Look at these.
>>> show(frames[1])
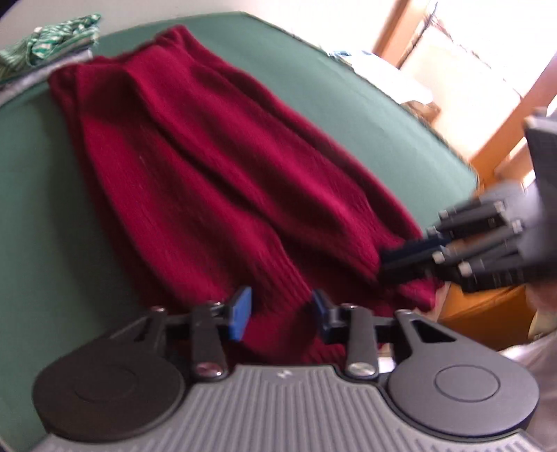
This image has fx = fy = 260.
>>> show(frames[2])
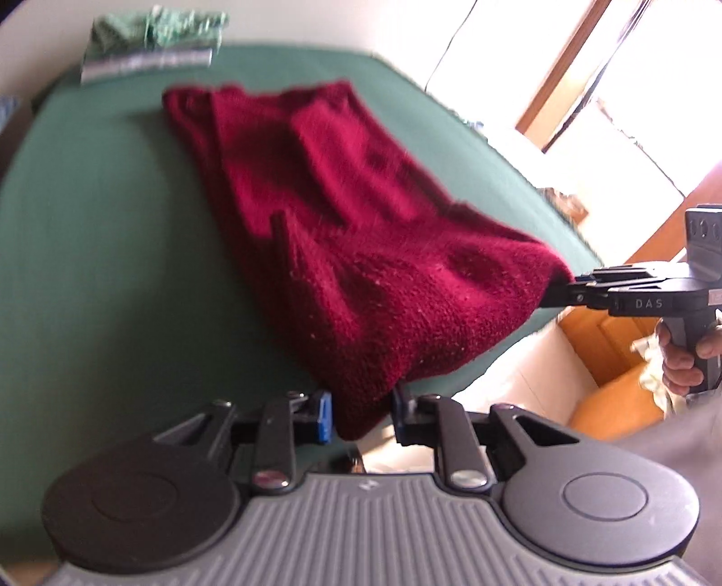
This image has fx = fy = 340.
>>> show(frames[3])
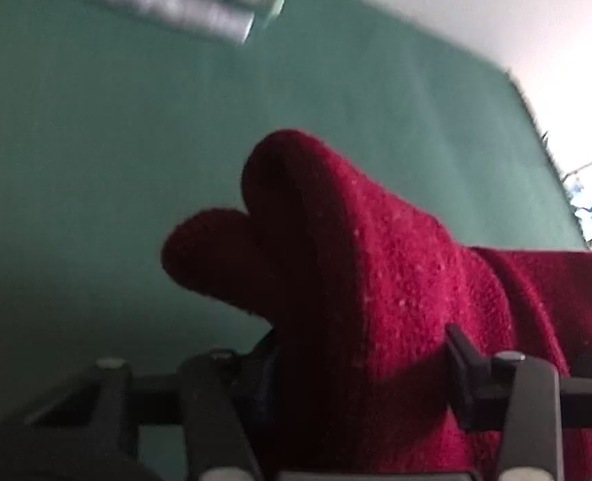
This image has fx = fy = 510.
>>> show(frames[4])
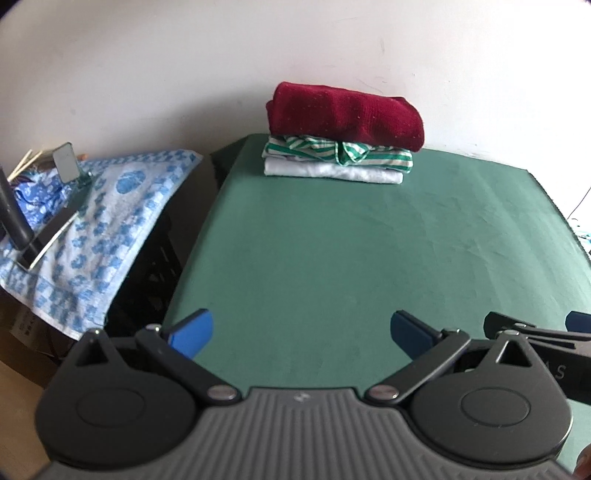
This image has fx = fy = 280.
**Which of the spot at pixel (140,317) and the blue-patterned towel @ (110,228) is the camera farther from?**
the spot at pixel (140,317)

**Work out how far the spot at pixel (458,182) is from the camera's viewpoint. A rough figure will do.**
50 cm

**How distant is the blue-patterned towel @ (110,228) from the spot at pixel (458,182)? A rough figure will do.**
67 cm

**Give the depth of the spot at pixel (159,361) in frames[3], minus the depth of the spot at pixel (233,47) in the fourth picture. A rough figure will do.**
-22 cm

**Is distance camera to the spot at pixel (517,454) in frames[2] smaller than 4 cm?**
no

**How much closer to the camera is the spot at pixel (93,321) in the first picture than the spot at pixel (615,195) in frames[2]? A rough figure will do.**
160 cm

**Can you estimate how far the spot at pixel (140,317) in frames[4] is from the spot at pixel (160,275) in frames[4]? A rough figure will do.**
16 cm

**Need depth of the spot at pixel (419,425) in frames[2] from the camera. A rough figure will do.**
10 cm

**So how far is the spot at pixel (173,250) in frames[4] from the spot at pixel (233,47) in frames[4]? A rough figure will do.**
54 cm

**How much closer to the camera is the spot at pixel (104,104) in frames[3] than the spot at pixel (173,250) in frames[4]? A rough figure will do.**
40 cm

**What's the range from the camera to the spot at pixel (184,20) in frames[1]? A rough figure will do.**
52 cm

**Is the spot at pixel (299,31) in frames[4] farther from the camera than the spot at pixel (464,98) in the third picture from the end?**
no

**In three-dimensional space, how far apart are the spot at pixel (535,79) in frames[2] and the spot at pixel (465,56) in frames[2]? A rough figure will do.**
48 cm

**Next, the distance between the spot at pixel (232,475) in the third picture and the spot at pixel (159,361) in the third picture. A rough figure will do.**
19 cm

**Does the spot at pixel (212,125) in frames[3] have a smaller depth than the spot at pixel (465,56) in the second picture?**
yes

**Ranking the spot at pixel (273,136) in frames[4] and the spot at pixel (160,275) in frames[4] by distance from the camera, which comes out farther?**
the spot at pixel (160,275) in frames[4]

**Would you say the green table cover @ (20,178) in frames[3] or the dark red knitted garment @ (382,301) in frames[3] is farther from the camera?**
the green table cover

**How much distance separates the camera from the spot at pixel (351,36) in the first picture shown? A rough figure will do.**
97 cm

